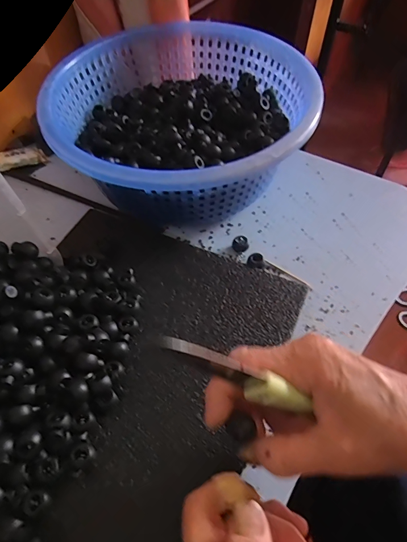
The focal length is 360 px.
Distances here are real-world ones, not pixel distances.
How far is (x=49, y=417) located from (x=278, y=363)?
16.6 cm

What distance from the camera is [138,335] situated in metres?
0.316

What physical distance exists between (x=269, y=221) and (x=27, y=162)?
1.011ft

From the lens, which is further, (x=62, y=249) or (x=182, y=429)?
(x=62, y=249)

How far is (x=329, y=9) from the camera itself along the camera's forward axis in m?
1.240

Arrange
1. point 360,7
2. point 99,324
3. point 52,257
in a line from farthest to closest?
1. point 360,7
2. point 52,257
3. point 99,324

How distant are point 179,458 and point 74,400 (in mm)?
87

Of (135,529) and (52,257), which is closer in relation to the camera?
(135,529)

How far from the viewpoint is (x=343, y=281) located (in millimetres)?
354

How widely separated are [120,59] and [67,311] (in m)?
0.327

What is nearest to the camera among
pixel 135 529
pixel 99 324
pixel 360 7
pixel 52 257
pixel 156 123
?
pixel 135 529

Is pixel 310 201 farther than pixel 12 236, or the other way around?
pixel 310 201

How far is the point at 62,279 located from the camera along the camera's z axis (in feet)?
1.022

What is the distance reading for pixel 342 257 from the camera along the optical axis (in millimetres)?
373

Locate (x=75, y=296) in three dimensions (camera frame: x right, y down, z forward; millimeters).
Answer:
(-107, 21, 304)

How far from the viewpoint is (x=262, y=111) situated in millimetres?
404

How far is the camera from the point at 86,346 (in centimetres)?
27.6

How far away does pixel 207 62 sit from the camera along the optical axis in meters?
0.467

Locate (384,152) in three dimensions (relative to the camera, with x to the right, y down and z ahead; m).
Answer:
(0.830, -0.543, 1.670)

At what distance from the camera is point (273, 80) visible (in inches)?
16.82

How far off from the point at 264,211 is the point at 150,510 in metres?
0.299

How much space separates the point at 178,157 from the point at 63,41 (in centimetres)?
45.5

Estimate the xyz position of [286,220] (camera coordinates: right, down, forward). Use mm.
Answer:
(92, -57, 405)
